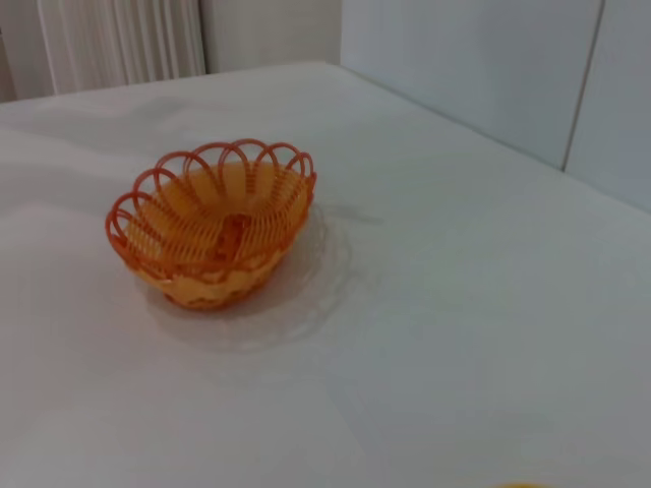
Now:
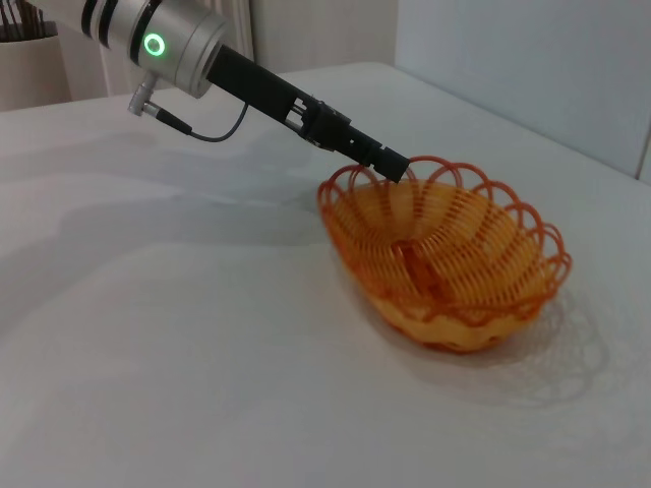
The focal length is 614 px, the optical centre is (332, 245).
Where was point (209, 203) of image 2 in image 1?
hidden
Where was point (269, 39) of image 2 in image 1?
[218, 38]
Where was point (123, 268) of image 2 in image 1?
[67, 261]
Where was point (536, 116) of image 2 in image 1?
[471, 112]
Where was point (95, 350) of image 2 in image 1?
[39, 338]
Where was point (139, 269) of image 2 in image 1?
[84, 261]
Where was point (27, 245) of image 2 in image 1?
out of view
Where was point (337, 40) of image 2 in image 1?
[285, 40]
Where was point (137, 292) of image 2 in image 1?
[82, 283]
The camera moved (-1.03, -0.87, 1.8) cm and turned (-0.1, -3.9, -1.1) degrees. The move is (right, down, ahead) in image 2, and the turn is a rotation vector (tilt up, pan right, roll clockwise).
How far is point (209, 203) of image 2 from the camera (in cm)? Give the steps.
Same point in image 1: hidden, so can't triangulate
Estimated depth ≈ 47.9 cm
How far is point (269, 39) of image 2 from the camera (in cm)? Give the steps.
Same point in image 1: (218, 38)
Lens distortion: small
Without the rotation = (218, 38) rotated by (0.1, 3.9, 1.1) degrees = (265, 37)
Shift in x = 265 − 269 = -4 px, too small to triangulate
Estimated depth ≈ 181.6 cm
